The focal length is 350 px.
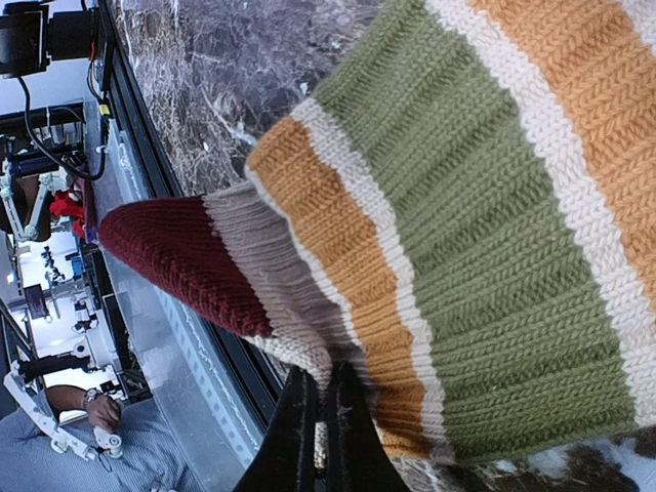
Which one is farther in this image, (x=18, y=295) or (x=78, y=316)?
(x=78, y=316)

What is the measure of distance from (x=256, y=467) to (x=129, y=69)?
0.299 m

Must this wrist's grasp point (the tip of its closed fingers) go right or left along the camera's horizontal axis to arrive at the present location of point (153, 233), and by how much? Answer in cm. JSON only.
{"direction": "left", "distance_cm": 4.4}

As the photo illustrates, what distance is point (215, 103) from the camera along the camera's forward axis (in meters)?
0.130

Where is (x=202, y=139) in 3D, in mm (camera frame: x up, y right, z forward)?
(48, -51, 146)

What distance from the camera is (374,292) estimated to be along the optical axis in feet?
0.236

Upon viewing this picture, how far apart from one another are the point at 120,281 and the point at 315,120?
0.496 meters

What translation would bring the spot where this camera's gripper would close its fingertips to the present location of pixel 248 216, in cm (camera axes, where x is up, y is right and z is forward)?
(3.8, -2.0, 1.3)

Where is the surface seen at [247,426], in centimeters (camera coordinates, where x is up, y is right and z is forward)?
(-10.3, -4.0, 18.0)

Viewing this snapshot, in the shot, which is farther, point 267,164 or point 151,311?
point 151,311

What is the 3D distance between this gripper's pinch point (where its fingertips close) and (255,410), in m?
0.115

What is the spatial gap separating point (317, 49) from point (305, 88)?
0.011 meters

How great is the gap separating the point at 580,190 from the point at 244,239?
76 millimetres

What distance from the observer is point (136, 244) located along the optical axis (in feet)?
0.267

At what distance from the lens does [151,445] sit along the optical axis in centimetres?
89.1

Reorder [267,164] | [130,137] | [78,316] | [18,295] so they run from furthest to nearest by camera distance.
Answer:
[78,316] → [18,295] → [130,137] → [267,164]

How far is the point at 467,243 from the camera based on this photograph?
5.3 cm

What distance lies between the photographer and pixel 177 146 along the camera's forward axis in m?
0.171

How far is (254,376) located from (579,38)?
16.7 cm

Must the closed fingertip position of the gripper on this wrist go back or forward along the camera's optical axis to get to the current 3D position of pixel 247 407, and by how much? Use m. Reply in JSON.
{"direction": "forward", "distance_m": 0.097}

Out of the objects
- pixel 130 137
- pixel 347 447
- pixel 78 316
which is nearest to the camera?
pixel 347 447

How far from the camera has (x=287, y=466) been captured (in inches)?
1.73

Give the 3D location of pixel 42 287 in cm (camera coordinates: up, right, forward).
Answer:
(-37.2, -253.4, 253.8)

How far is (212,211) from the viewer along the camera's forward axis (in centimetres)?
9.4

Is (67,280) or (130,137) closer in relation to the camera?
(130,137)

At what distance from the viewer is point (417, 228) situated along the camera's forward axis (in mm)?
61

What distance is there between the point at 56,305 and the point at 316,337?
3.576 meters
